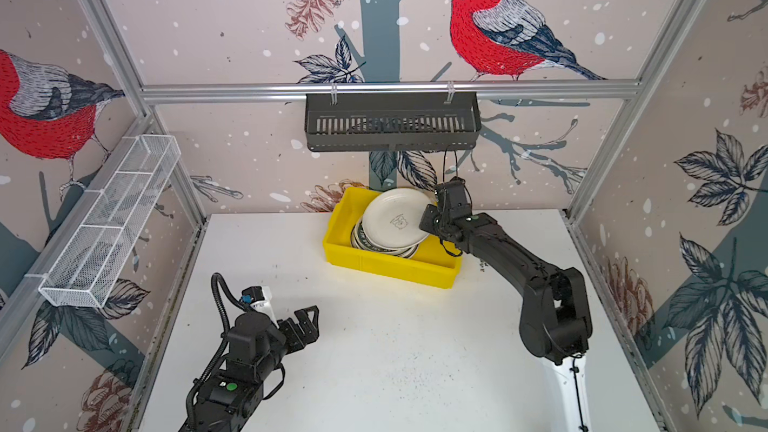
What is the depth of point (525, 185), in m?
1.228
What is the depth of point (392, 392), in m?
0.884
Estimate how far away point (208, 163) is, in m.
1.144
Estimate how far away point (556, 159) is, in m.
1.153
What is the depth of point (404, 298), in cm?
105.1
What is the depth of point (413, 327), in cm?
99.4
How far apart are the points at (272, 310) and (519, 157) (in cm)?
84.2
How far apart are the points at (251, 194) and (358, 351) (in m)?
0.617
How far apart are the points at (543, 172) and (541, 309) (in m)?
0.727
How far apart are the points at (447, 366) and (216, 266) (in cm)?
69.1
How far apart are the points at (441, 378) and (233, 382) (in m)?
0.488
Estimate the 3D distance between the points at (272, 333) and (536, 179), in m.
0.952
